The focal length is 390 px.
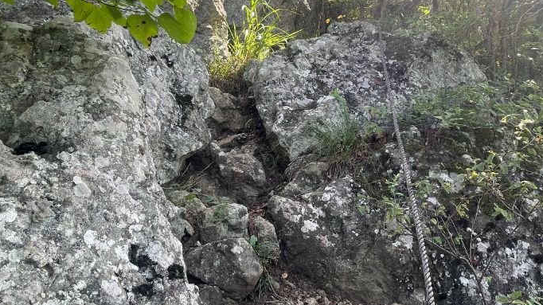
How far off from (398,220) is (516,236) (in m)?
0.87

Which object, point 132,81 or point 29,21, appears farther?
point 29,21

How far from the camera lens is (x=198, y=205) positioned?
9.80 ft

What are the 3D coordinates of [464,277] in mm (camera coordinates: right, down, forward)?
(1312, 849, 2437)

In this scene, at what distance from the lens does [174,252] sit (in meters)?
2.16

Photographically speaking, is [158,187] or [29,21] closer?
[158,187]

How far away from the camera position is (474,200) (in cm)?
276

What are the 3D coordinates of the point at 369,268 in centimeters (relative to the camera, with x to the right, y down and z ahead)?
(71, 81, 265)

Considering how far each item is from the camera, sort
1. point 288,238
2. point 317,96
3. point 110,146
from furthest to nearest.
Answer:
point 317,96 → point 288,238 → point 110,146

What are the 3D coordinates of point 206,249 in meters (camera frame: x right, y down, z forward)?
(-0.37, 0.60, 2.58)

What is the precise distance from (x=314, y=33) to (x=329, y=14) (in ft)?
1.42

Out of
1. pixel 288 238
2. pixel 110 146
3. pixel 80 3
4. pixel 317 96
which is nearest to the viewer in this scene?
pixel 80 3

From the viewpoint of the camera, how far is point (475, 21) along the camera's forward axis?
4.08 meters

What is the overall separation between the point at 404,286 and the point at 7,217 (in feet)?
7.15

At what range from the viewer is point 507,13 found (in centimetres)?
383

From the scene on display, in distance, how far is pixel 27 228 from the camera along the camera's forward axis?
1865 millimetres

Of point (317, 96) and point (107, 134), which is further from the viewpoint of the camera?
point (317, 96)

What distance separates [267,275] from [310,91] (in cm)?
212

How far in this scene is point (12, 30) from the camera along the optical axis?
2.60m

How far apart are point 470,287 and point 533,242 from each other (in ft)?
2.02

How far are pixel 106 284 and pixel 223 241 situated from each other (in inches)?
32.5

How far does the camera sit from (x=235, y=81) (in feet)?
15.6

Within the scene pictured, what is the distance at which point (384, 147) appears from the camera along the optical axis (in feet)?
10.9
